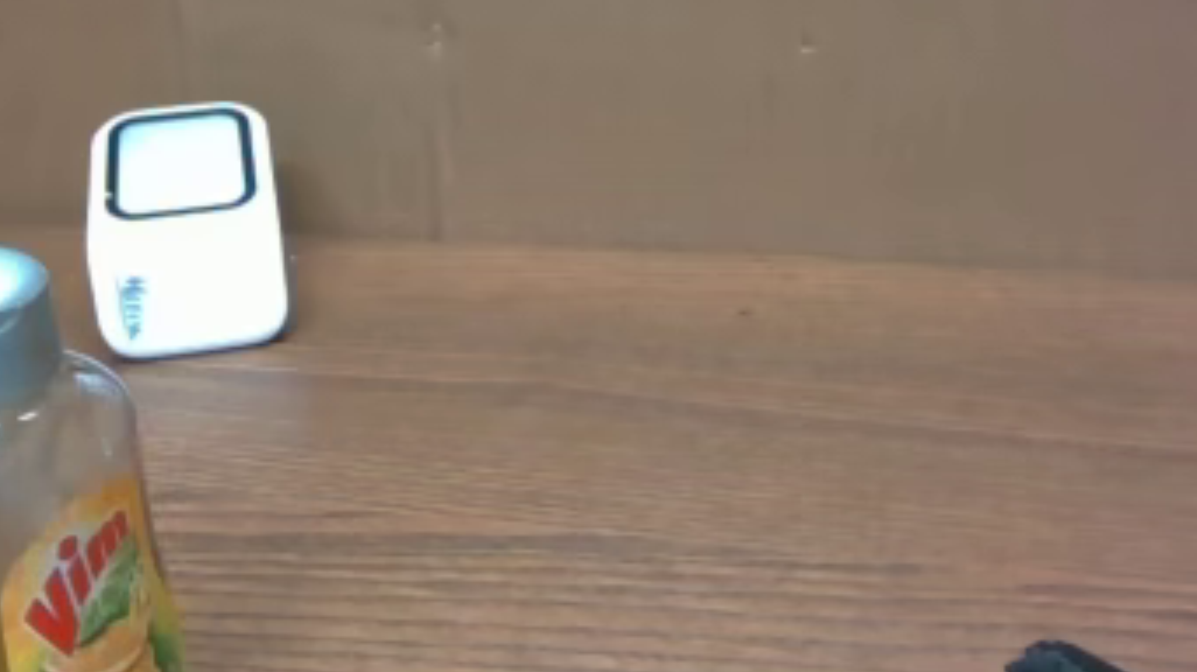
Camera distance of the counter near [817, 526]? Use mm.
Roughly 406 millimetres from the viewpoint.

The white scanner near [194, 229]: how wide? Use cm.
That'd be about 9.0 centimetres.

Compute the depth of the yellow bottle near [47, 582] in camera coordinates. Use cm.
Depth: 25.0 centimetres.

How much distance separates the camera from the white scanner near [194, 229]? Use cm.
The white scanner near [194, 229] sits about 52.8 centimetres away.

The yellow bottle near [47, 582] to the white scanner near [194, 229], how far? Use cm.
Estimated: 29.4 centimetres.

